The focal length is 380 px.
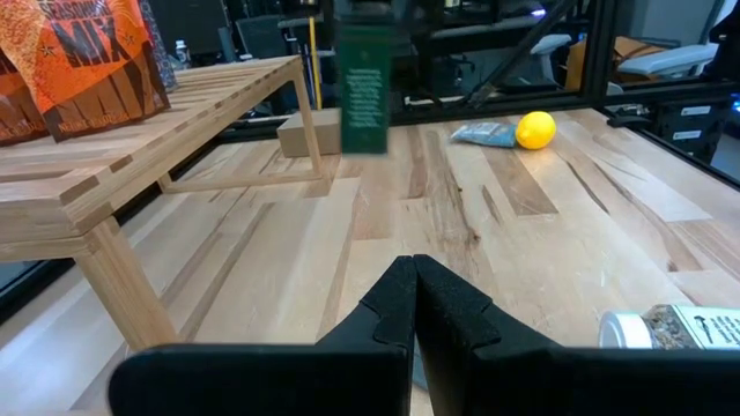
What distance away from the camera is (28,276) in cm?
40.3

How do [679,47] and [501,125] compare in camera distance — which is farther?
[679,47]

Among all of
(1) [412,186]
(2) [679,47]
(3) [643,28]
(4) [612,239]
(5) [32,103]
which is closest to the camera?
(5) [32,103]

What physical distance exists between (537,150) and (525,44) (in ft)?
0.788

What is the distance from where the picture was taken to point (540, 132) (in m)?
0.536

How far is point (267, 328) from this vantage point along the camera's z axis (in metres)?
0.313

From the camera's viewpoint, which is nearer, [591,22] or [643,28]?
[591,22]

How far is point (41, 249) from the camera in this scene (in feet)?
0.521

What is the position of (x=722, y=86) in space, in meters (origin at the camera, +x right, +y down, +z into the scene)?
(0.611, -0.223, 0.651)

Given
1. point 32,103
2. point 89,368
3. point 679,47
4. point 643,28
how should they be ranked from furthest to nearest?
point 643,28 → point 679,47 → point 89,368 → point 32,103

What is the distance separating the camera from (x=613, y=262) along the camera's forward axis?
0.327m

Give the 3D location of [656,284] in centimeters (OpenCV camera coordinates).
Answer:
(22.8, 5.8, 29.8)

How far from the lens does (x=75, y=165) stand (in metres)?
0.175

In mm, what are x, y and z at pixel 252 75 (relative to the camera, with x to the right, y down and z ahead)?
(-119, -135, 367)

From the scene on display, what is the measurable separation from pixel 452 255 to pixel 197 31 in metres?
2.184

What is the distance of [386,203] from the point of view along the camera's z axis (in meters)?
0.472

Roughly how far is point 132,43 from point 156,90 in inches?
1.18

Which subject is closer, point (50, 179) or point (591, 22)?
point (50, 179)

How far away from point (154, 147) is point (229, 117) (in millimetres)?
91

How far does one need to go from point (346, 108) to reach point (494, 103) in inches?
23.00

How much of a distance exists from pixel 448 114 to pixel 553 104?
0.195 meters

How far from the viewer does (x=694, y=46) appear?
3.395ft

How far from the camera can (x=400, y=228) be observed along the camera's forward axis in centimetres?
42.0
